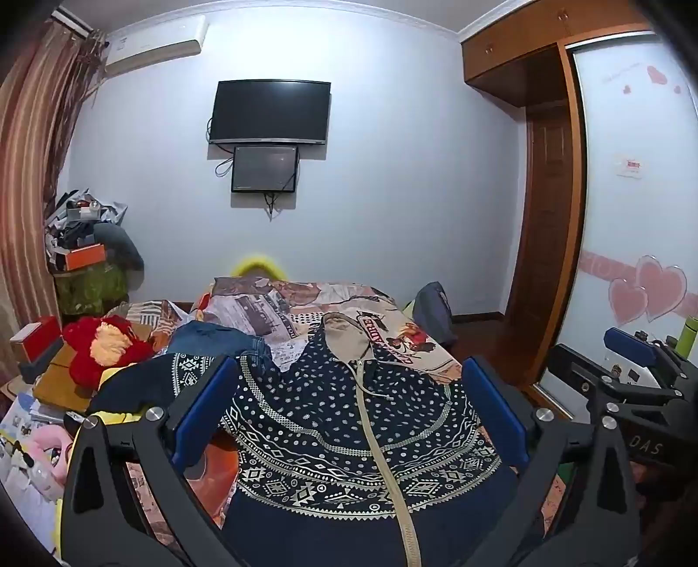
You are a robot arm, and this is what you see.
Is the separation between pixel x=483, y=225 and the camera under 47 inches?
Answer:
no
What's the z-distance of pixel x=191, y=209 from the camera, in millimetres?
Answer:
roughly 1448 millimetres
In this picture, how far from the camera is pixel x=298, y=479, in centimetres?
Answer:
roughly 28.0 centimetres
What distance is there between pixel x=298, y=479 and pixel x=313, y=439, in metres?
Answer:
roughly 0.078 metres
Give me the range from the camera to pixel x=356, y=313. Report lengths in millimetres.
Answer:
roughly 894 millimetres
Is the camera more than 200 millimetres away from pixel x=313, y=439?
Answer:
yes
